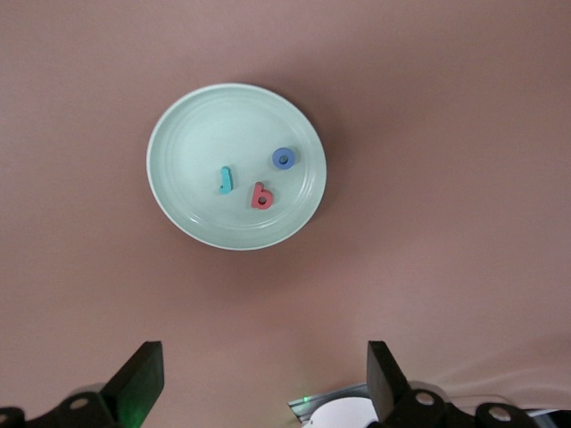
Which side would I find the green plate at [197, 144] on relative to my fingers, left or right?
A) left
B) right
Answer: A)
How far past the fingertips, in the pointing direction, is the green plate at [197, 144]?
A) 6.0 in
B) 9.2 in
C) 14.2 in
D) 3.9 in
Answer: B)
